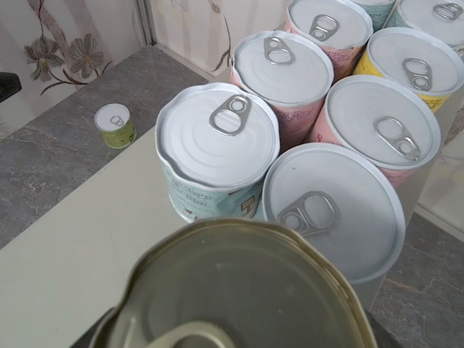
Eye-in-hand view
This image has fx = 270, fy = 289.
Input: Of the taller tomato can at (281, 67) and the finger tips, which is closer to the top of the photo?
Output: the taller tomato can at (281, 67)
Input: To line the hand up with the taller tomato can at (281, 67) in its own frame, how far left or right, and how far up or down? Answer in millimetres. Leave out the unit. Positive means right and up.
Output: [37, 60]
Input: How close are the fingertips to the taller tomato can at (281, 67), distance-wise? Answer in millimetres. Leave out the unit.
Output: 163
